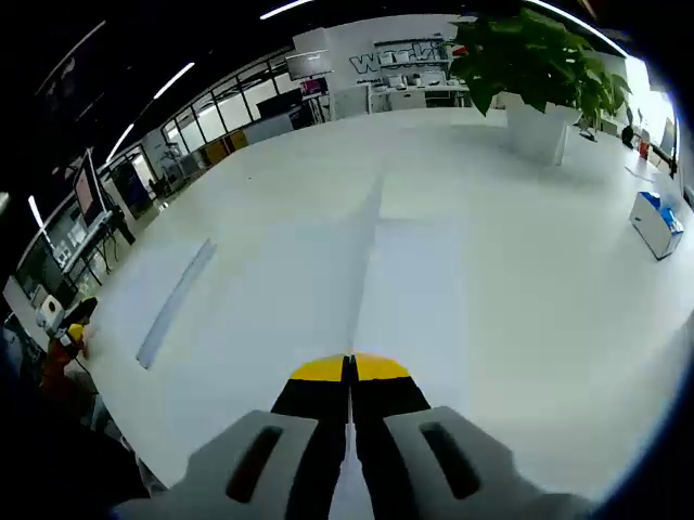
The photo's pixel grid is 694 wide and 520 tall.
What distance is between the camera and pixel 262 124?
150.47 inches

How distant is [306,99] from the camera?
243.2 cm

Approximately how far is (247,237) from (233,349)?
17.8 cm

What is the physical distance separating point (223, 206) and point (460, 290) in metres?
0.475

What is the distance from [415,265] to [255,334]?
156 millimetres

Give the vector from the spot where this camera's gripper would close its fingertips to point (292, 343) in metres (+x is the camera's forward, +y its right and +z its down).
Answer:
(0.042, -0.056, 0.014)

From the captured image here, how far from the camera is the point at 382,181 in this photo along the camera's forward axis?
0.337 m

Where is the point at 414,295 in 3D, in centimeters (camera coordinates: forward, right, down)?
(17.7, 5.4, 3.1)

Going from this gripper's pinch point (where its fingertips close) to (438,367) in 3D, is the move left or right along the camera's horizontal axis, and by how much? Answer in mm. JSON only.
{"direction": "right", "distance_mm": 48}

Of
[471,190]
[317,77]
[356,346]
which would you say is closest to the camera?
[356,346]

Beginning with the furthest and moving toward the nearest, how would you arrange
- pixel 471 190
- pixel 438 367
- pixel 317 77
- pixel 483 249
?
pixel 317 77
pixel 471 190
pixel 483 249
pixel 438 367

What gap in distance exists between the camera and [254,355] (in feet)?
0.548

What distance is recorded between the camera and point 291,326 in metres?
0.183

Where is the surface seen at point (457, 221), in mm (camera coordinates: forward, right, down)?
(229, 120, -39)

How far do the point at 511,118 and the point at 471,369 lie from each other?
448 mm

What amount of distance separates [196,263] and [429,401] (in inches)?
13.54

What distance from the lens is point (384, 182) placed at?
13.02 inches

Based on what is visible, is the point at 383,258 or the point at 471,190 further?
the point at 471,190

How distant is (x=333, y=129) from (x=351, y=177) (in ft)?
1.746

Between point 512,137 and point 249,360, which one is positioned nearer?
point 249,360

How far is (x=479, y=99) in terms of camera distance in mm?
297

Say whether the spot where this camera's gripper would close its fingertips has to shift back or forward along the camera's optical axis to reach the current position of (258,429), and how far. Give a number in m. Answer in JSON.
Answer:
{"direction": "back", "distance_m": 0.080}

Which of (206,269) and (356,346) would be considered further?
(206,269)

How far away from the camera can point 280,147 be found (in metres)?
0.743

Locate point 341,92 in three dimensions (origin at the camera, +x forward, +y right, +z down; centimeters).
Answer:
(156.7, -5.7, -138.4)

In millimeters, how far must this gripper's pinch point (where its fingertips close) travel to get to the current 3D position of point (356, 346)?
32

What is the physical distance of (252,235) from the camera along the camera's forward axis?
311 millimetres
